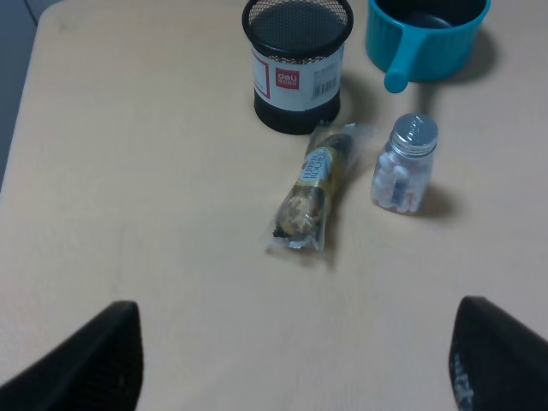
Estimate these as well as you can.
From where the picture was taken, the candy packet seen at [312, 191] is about 39.6 cm away.
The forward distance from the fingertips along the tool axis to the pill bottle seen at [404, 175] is 26.2 cm.
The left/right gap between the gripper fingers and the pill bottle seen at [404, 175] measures 9.2 cm right.
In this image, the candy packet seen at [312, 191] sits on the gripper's right.
